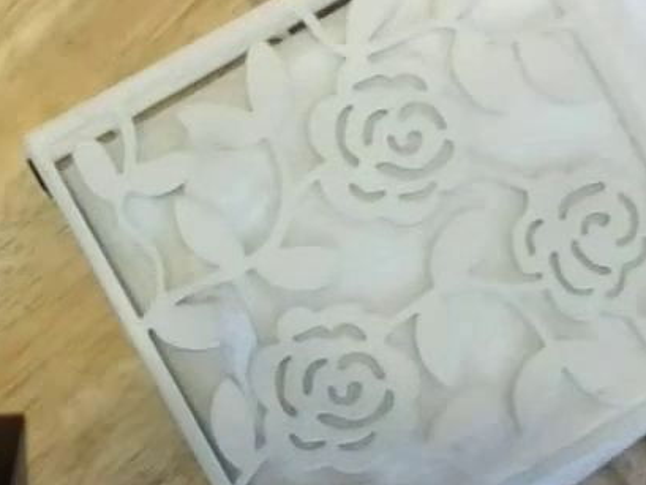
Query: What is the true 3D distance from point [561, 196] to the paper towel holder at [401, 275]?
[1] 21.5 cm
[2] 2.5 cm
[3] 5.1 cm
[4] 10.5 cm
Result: [3] 5.1 cm
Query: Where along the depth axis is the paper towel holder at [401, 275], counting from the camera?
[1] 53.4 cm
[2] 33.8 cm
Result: [2] 33.8 cm
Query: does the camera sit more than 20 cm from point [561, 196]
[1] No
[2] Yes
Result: [2] Yes
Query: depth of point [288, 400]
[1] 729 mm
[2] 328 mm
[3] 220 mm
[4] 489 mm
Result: [2] 328 mm
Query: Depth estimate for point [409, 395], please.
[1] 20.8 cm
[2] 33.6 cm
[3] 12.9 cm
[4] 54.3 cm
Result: [2] 33.6 cm
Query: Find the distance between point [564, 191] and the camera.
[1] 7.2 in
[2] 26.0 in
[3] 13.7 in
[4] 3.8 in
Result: [3] 13.7 in
